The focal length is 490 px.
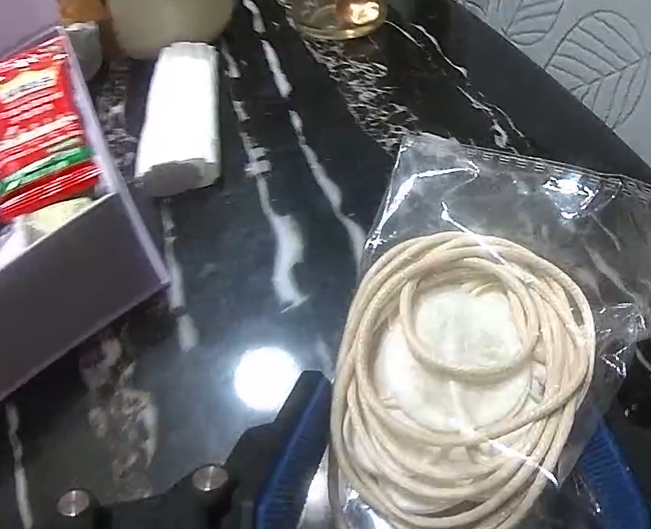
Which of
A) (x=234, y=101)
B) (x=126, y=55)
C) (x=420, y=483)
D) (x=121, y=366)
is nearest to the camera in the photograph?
(x=420, y=483)

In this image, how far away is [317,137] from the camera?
0.27m

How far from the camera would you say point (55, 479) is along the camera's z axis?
168 mm

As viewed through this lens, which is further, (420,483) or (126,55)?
(126,55)

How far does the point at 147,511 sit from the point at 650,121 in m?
0.35

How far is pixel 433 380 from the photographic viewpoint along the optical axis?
0.10 meters

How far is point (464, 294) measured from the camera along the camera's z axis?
0.12 m

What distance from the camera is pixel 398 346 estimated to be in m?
0.11

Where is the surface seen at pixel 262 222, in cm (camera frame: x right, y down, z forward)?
(-3.1, -2.0, 23.4)

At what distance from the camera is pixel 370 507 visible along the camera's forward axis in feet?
0.34

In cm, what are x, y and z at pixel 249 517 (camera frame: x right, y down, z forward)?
(-1.5, 4.1, 7.3)

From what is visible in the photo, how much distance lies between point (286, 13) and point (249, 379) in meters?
0.31

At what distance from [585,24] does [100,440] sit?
0.40m

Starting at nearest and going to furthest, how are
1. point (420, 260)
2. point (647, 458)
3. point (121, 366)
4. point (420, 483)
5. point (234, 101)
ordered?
1. point (647, 458)
2. point (420, 483)
3. point (420, 260)
4. point (121, 366)
5. point (234, 101)

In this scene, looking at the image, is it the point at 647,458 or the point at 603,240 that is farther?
the point at 603,240

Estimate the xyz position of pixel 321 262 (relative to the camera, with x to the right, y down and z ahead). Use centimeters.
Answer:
(-0.2, -0.1, 21.7)

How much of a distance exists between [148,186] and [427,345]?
0.610ft

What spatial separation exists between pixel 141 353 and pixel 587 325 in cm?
17.3

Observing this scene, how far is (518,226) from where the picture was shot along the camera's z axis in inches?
4.56

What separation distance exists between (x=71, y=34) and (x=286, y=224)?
0.783ft

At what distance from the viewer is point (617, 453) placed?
74 millimetres

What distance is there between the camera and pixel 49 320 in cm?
18.5
